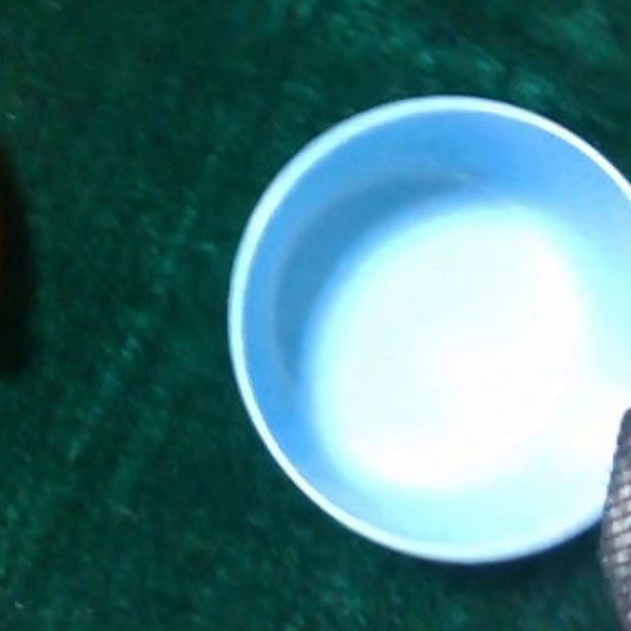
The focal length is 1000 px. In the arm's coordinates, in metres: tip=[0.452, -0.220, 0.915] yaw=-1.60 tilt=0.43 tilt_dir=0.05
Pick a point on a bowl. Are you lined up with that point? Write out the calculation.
Bowl: at (243, 316)
Where the gripper would land: (220, 363)
Error right in the picture ≈ 0.007 m
Error up in the picture ≈ 0.016 m
Picture right, in the arm's axes = (cos(yaw), sin(yaw)) = (cos(-1.60), sin(-1.60)) = (-0.029, -1.000)
Picture up, in the arm's axes = (-sin(yaw), cos(yaw)) = (1.000, -0.029)
Move = error right × picture right + error up × picture up = 0.007 × (-0.029, -1.000) + 0.016 × (1.000, -0.029) = (0.016, -0.007) m
New position = tip + move = (0.452, -0.220) + (0.016, -0.007) = (0.468, -0.227) m
Distance to move = √(0.016² + (-0.007)²) = 0.017 m
Lined up (within 0.02 m)? 0.017 < 0.02, so yes
